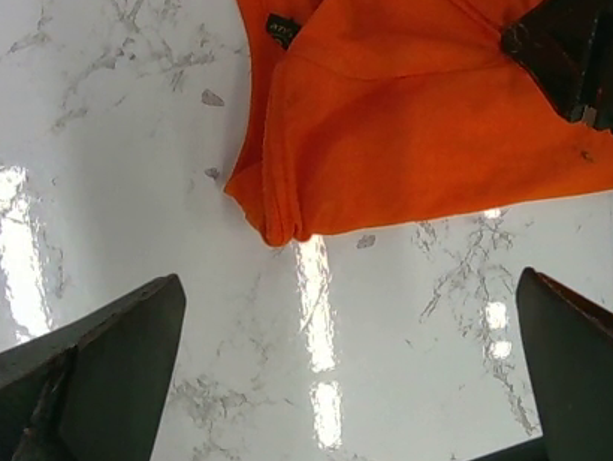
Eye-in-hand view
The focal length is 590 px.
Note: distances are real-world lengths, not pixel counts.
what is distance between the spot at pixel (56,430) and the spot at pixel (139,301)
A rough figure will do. 37 millimeters
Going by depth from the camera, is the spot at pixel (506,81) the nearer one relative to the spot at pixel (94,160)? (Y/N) N
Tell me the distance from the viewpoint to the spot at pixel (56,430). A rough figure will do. 90 millimeters
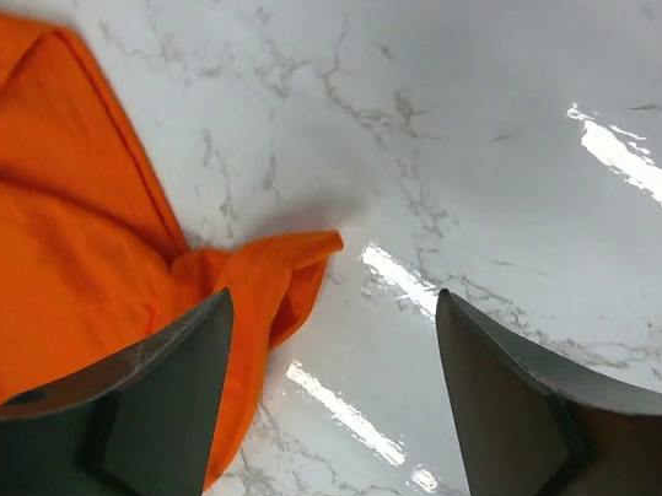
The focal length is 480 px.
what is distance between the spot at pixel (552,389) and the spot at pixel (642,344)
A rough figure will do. 138 millimeters
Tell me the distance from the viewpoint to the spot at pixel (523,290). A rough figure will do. 191 millimeters
